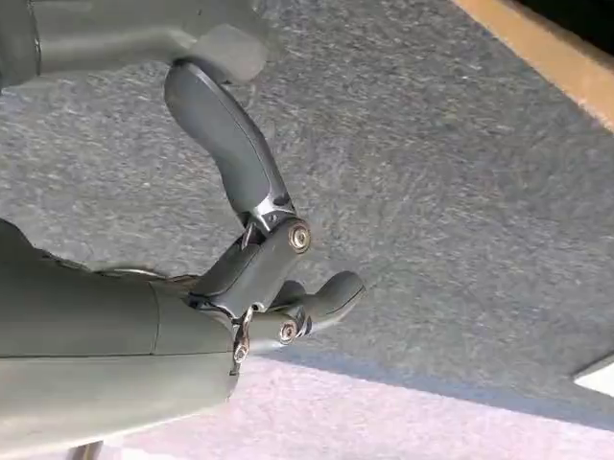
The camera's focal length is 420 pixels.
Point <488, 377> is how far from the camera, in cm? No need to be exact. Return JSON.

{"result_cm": 148}

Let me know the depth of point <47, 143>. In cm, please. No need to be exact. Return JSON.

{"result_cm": 86}

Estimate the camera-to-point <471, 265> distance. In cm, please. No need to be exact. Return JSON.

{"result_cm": 112}

